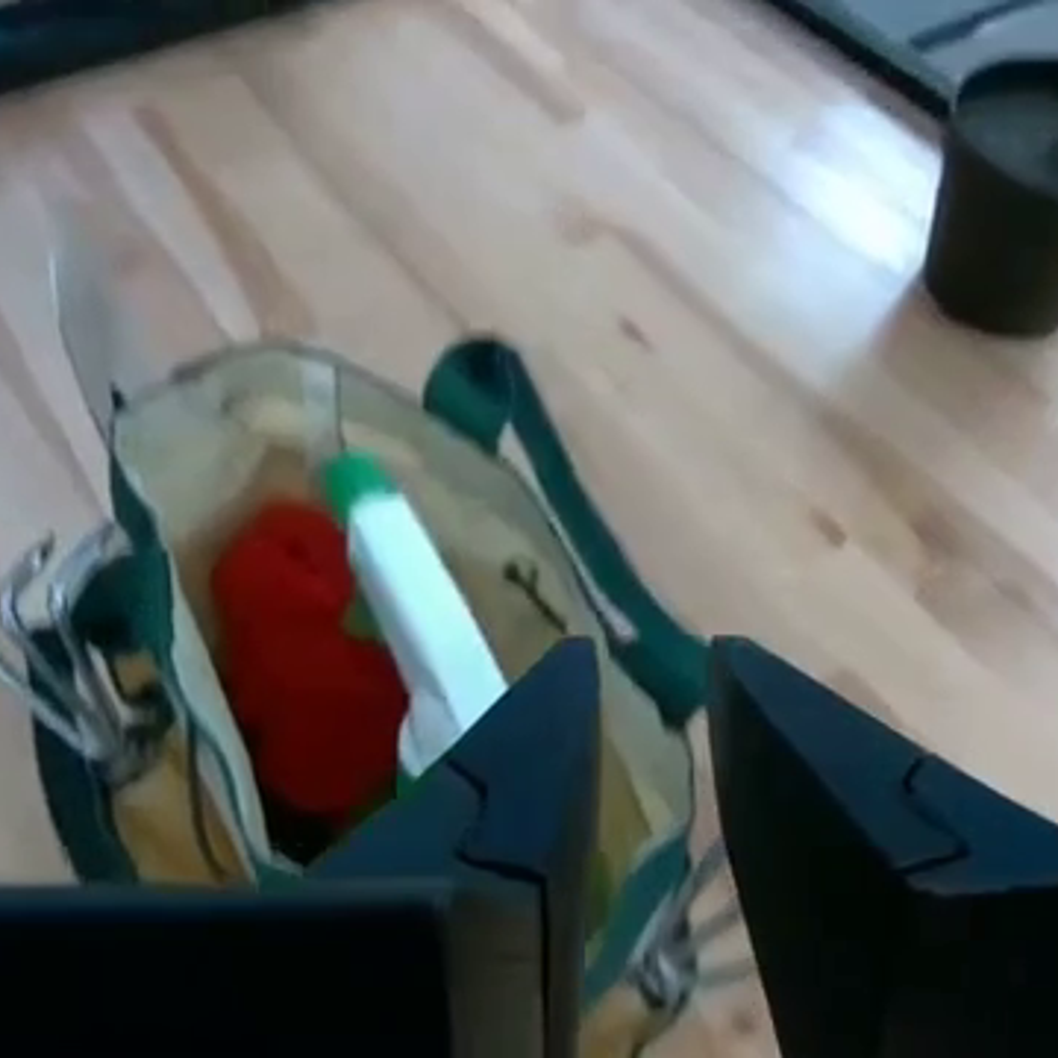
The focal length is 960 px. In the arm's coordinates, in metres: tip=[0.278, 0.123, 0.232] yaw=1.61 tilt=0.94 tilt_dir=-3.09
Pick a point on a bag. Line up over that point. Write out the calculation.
Bag: at (221, 430)
Going straight down, the gripper lands at: (637, 891)
Offset right in the picture ≈ -0.118 m
Offset up in the picture ≈ 0.131 m
Picture right, in the arm's axes = (cos(yaw), sin(yaw)) = (cos(1.61), sin(1.61)) = (-0.039, 0.999)
Picture up, in the arm's axes = (-sin(yaw), cos(yaw)) = (-0.999, -0.039)
Move = offset right · picture right + offset up · picture up = -0.118 · (-0.039, 0.999) + 0.131 · (-0.999, -0.039) = (-0.126, -0.123) m
Target = tip + move = (0.278, 0.123) + (-0.126, -0.123) = (0.152, 0.000) m
Distance to move = √((-0.126)² + (-0.123)²) = 0.176 m
Lined up before the move (within 0.02 m)? 0.176 ≥ 0.02, so no
